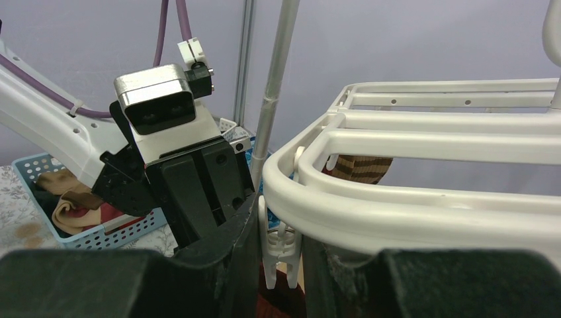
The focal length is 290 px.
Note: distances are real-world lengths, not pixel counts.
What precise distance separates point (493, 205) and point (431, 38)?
607 millimetres

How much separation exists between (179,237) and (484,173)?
55.7 centimetres

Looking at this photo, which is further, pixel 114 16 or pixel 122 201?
pixel 114 16

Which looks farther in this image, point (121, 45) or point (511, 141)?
point (121, 45)

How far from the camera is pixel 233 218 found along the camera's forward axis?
0.105m

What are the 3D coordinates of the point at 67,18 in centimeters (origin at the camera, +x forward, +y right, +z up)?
(66.1, -50.5, 33.5)

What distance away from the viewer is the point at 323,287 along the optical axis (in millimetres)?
68

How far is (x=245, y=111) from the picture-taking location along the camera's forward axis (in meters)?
1.099

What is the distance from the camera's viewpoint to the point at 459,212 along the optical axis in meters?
0.065

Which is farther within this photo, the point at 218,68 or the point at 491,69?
the point at 218,68

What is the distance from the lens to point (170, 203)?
20.4cm

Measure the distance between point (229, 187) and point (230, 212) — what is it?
1.8 cm

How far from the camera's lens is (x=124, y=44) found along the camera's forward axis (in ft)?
2.495

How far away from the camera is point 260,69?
964 millimetres

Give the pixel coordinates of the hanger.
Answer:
(282, 246)

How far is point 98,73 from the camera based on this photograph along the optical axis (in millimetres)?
758

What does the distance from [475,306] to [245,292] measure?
0.225 feet

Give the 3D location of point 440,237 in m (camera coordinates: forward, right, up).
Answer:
(0.064, 0.036, -0.017)
